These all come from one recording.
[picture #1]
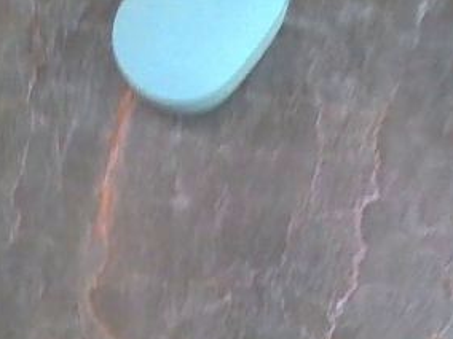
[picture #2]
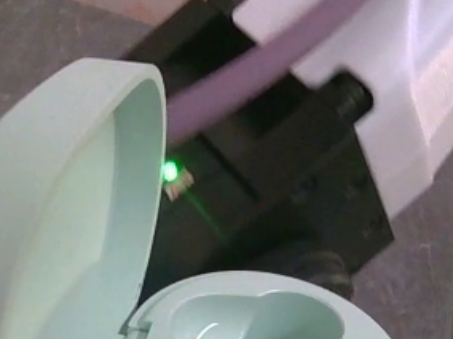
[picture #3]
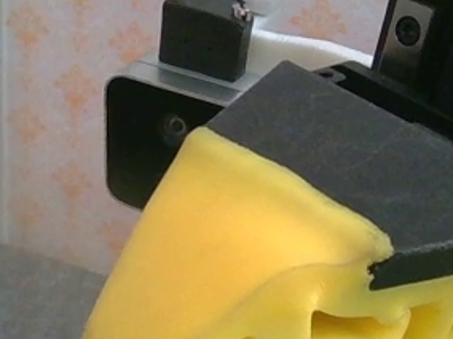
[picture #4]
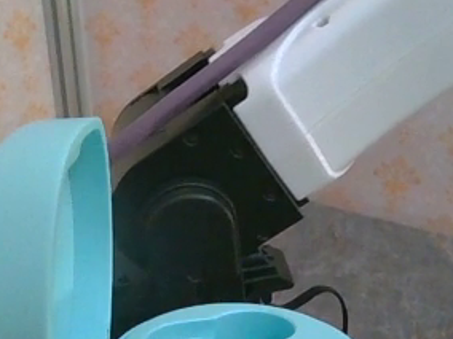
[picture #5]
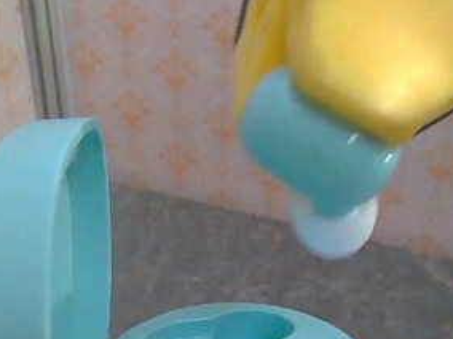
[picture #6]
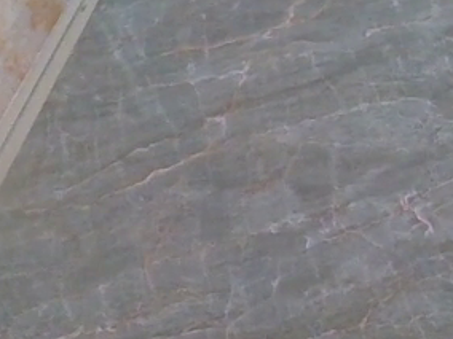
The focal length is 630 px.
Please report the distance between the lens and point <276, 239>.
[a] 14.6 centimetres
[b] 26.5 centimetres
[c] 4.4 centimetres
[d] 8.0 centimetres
b
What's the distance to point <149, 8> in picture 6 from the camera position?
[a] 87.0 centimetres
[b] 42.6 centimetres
b
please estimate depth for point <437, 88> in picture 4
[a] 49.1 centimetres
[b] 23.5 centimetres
b
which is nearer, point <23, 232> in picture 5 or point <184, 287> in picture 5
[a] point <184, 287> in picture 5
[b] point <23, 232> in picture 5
b
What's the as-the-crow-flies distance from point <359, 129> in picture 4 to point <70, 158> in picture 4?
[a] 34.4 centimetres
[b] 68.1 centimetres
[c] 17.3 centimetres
c
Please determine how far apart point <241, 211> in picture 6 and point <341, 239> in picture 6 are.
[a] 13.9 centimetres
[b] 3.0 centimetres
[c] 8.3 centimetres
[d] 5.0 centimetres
d
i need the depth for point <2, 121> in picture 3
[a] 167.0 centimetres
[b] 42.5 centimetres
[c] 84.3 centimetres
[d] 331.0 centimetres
c
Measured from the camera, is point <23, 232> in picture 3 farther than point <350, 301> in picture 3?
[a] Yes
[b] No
a
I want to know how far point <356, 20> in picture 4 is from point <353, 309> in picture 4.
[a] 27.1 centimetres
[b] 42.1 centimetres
b
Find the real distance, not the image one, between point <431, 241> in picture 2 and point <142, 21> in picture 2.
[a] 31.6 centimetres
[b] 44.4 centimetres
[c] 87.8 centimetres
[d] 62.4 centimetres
b
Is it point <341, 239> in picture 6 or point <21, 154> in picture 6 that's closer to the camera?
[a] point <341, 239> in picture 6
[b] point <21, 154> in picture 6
a
